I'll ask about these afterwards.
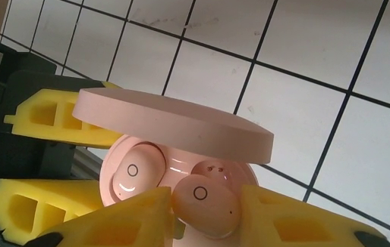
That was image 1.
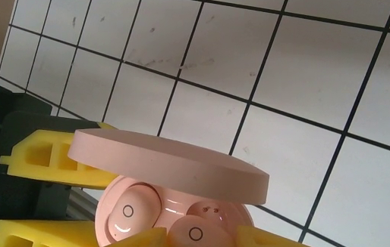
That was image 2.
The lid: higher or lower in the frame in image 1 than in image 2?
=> higher
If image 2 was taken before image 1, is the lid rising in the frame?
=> yes
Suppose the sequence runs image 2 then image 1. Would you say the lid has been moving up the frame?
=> yes
